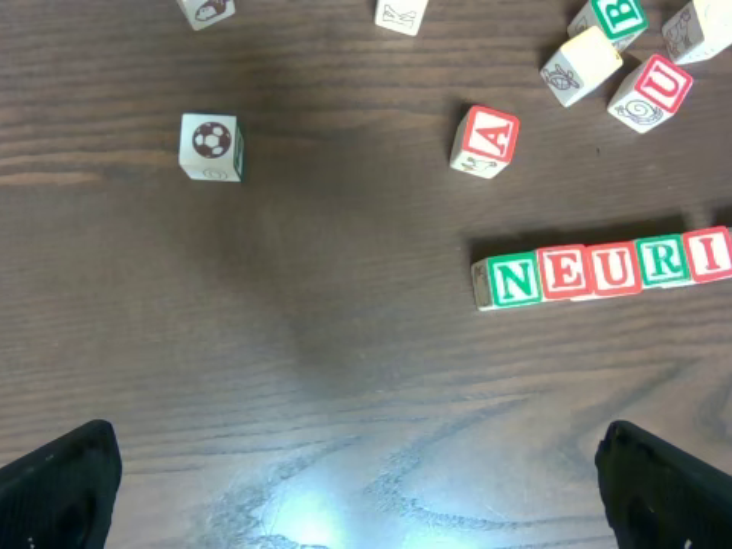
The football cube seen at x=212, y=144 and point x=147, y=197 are 6 cm apart.
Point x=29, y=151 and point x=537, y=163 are 32 cm apart.
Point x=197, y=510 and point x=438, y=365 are 16 cm apart.
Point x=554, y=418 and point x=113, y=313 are 28 cm apart.
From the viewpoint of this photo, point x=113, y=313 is 29 cm away.
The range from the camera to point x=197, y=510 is 28 cm.
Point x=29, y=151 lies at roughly 30 cm from the camera.
